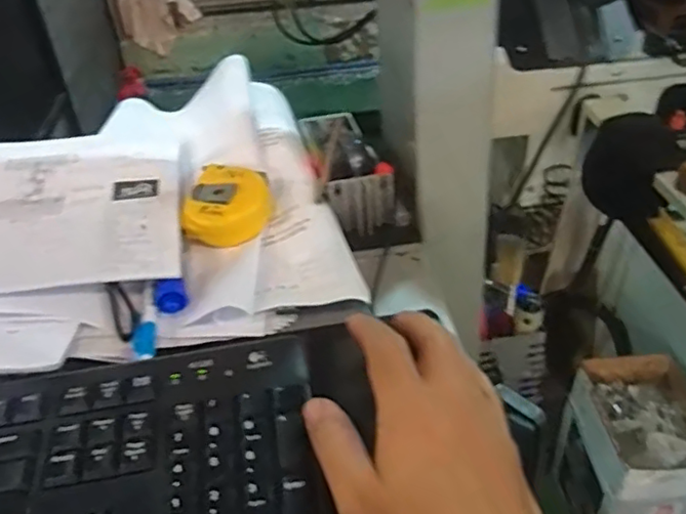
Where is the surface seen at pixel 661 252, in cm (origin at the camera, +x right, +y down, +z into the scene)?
(60.3, -0.9, 117.6)

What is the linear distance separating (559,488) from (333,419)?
1.268m

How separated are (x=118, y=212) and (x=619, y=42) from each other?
40.8 cm

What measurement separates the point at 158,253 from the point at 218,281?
4.8 cm

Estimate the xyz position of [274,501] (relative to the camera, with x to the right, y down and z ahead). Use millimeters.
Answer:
(-34, 122, 316)

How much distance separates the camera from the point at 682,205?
1.113 meters

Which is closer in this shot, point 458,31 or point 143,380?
point 143,380

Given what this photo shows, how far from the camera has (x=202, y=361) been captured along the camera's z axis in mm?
391

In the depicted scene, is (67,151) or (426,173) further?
(67,151)

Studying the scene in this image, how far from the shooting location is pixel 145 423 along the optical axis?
14.06 inches

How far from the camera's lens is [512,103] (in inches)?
65.37

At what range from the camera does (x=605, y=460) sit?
3.819 feet

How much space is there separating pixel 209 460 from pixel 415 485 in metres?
0.118

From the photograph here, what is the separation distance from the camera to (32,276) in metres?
0.436

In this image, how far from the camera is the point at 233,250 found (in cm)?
49.1

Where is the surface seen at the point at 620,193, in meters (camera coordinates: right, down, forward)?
(0.609, -0.141, 1.366)

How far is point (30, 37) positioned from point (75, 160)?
86.1cm

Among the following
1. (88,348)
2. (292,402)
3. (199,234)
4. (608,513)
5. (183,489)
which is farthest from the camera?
(608,513)

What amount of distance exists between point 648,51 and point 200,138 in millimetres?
1337

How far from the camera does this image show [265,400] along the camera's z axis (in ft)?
1.193

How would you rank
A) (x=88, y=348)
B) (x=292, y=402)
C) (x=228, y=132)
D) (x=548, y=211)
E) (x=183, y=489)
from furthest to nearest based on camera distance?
(x=548, y=211), (x=228, y=132), (x=88, y=348), (x=292, y=402), (x=183, y=489)

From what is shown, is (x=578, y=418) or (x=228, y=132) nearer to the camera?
(x=228, y=132)

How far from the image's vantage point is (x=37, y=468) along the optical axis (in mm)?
342
